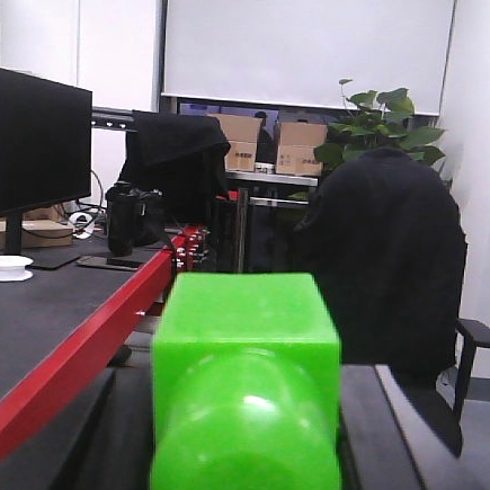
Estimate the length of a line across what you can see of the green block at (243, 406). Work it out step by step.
Real size ≈ 2.8 cm
Edges: (153, 406), (339, 406)
Size in the image = 339 - 153 = 186 px
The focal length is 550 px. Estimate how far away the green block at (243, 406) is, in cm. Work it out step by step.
Distance = focal length · real size / size in the image = 550 · 2.8 / 186 = 8.3 cm
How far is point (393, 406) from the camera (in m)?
0.094
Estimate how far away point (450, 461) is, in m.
0.083
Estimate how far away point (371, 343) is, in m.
1.830
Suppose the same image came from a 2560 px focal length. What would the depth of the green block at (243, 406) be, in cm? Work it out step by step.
Distance = focal length · real size / size in the image = 2560 · 2.8 / 186 = 38.5 cm
